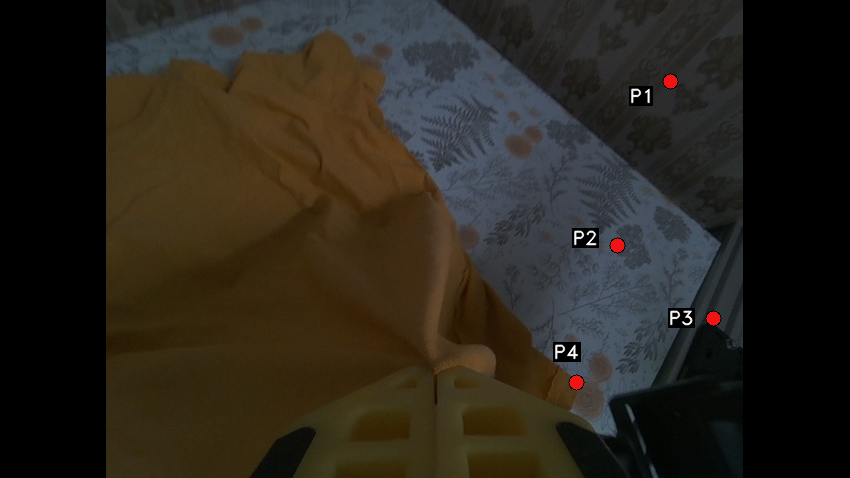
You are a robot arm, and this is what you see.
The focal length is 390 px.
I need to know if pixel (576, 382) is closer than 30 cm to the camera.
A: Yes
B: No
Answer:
B
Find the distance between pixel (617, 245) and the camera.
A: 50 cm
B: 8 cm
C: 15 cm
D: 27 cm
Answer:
A
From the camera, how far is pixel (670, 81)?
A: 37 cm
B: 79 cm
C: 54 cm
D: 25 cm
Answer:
C
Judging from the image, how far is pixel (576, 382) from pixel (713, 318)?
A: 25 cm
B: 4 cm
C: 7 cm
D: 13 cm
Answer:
A
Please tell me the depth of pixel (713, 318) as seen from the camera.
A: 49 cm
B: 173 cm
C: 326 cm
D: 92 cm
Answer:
A
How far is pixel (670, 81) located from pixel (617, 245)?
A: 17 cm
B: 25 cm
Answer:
B
